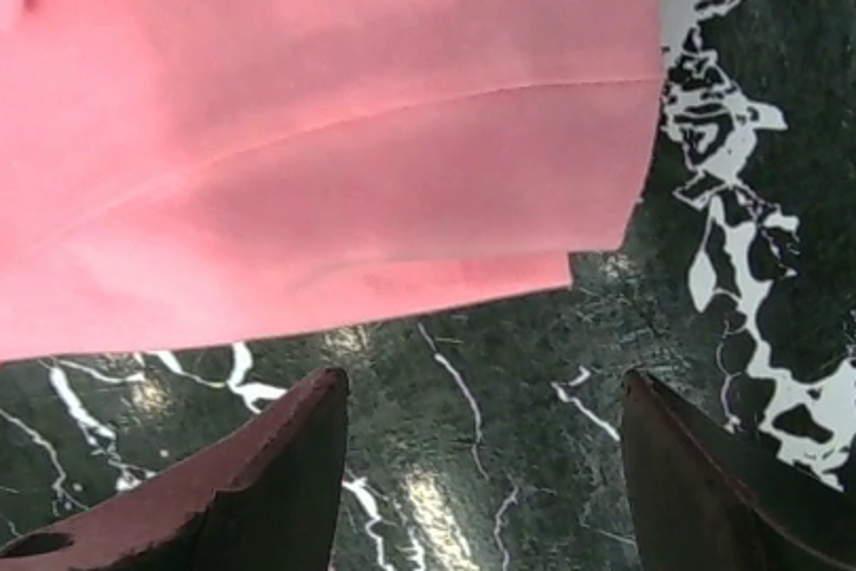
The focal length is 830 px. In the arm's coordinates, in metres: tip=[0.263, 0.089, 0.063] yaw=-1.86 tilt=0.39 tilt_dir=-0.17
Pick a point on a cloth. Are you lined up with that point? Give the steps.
Cloth: at (227, 22)
Spot straight below the gripper: (490, 274)
Offset right in the image ~ -0.055 m
Offset up in the image ~ 0.056 m
Image right, in the arm's axes = (cos(yaw), sin(yaw)) = (cos(-1.86), sin(-1.86)) = (-0.285, -0.958)
Image up, in the arm's axes = (-sin(yaw), cos(yaw)) = (0.958, -0.285)
Move = offset right * image right + offset up * image up = -0.055 * (-0.285, -0.958) + 0.056 * (0.958, -0.285) = (0.069, 0.037) m
Target = tip + move = (0.263, 0.089) + (0.069, 0.037) = (0.332, 0.126) m
Distance to move = sqrt(0.069**2 + 0.037**2) = 0.078 m
Lined up (within 0.02 m)? 0.078 >= 0.02, so no
